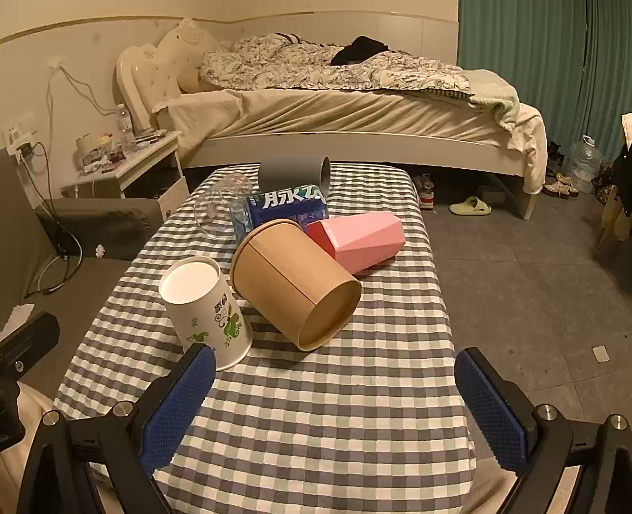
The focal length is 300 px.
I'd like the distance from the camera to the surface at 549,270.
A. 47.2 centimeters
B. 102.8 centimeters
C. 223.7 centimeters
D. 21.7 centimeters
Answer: B
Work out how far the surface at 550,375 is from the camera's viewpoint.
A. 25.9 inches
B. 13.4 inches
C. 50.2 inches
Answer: A
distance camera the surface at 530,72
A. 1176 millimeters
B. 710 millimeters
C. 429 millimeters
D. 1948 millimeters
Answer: D
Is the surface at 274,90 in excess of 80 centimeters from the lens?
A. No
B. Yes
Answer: B
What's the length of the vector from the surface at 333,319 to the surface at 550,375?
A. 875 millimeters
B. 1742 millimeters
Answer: A
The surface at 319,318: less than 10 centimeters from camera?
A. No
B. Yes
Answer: A
